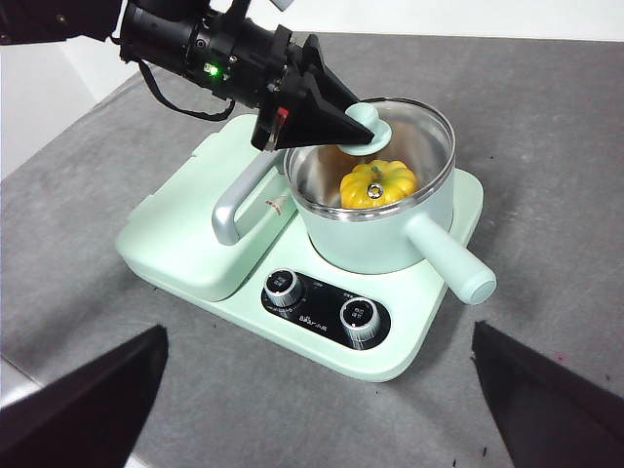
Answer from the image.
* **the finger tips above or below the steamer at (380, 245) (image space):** below
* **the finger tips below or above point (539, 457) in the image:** above
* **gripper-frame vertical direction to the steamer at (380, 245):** down
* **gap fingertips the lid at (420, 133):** 13 in
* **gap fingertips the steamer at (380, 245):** 11 in
